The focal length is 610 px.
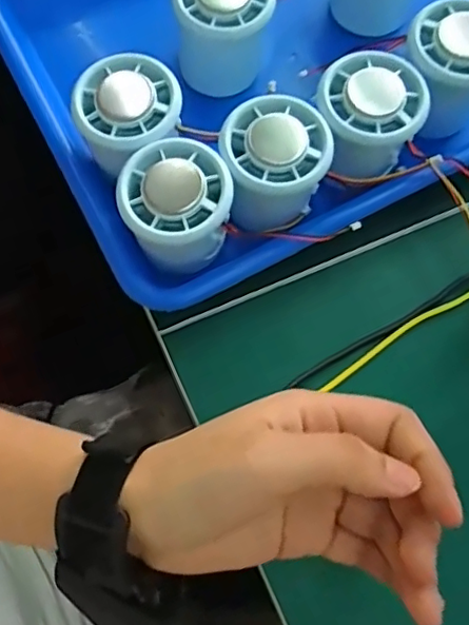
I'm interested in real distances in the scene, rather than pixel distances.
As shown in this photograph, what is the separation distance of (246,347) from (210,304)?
0.033 meters

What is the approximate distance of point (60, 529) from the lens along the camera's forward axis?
24.1 centimetres

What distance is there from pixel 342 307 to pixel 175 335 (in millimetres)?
101

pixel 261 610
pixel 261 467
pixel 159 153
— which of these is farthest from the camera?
pixel 261 610

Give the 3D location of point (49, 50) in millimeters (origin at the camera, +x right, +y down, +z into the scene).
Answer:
(-131, -185, 424)

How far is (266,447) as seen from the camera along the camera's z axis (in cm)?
21.7

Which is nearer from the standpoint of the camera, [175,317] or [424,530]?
[424,530]

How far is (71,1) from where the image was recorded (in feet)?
1.324

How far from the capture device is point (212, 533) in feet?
0.770

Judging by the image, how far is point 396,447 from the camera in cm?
23.4

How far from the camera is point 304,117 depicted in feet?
1.043

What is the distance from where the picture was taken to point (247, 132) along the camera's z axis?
314mm

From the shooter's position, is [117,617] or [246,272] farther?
[246,272]

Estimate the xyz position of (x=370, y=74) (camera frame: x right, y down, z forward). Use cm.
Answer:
(7.0, -12.4, 32.8)

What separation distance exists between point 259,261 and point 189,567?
155mm

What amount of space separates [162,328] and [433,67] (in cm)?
20.0

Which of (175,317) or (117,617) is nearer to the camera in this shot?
(117,617)

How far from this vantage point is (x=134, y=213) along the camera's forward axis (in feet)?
0.977

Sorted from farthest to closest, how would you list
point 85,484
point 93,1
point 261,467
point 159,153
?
point 93,1, point 159,153, point 85,484, point 261,467

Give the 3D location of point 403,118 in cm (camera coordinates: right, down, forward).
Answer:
(8.6, -9.9, 32.1)

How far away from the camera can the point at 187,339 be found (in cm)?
34.2

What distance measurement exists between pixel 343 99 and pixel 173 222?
0.111 m

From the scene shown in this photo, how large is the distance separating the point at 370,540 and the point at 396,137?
19.7cm
